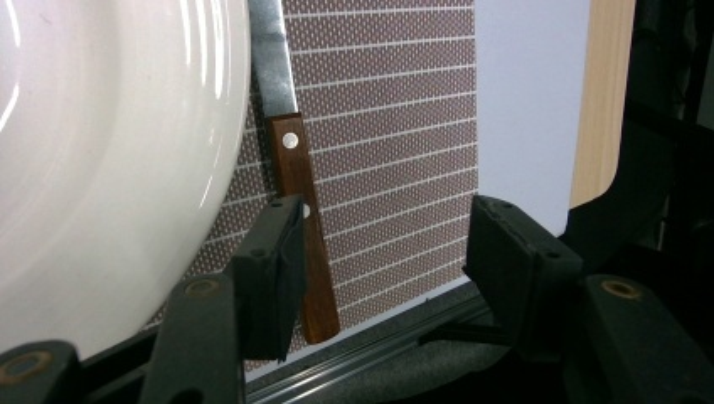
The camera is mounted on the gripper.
<question>The surface at (339, 239): how much farther than the surface at (36, 332), in metres?</question>
<answer>0.075 m.</answer>
<question>Measured from the camera, is the surface at (618, 59) farther than the surface at (111, 263)?</question>
<answer>Yes.</answer>
<question>What depth would a depth sensor at the camera report for the surface at (460, 24), in metres?</question>
<answer>0.168 m.</answer>
